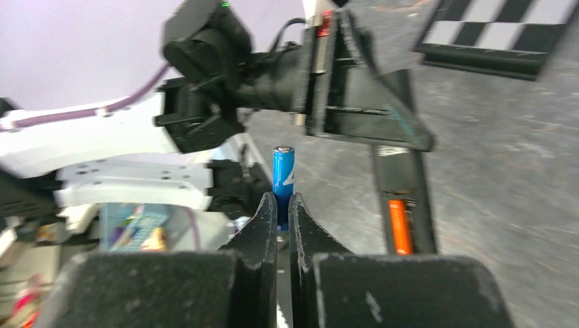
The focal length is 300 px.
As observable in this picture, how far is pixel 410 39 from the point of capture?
48.6 cm

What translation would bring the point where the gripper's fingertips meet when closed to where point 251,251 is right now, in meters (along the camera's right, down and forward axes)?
(-0.008, 0.006, -0.071)

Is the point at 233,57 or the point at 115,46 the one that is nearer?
the point at 233,57

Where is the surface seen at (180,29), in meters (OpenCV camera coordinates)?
(-0.087, -0.110, 0.237)

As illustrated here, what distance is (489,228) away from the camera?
0.339 m

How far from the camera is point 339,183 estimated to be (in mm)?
491

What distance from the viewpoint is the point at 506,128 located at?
35.9 centimetres

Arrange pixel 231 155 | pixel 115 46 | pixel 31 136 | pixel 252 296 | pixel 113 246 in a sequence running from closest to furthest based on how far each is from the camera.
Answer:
1. pixel 252 296
2. pixel 31 136
3. pixel 115 46
4. pixel 231 155
5. pixel 113 246

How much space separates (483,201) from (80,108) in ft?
1.562

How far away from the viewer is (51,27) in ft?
1.672

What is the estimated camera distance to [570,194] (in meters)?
0.304

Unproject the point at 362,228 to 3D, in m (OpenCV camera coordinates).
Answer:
(0.112, 0.095, 0.441)

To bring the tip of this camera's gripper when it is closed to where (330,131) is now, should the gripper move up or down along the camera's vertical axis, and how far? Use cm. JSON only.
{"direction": "up", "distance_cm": 4.3}

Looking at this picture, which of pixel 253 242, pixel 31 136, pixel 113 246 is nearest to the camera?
pixel 253 242

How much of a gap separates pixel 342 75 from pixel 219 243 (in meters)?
0.510

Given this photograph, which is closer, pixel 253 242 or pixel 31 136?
pixel 253 242

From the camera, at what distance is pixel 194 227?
2.362ft

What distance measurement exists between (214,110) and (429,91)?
32.2 cm

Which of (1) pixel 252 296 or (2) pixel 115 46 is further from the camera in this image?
(2) pixel 115 46

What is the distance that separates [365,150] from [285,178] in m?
0.365

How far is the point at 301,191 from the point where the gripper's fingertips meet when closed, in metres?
0.392

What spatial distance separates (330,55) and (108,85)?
56.1cm

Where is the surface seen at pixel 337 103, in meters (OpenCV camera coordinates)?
(0.039, -0.049, 0.235)

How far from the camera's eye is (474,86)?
0.398 meters

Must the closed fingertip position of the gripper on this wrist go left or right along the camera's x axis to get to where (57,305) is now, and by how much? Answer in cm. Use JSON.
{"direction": "left", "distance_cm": 2.3}

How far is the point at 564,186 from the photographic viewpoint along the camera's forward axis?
1.013ft

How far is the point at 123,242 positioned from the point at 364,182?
0.672 m
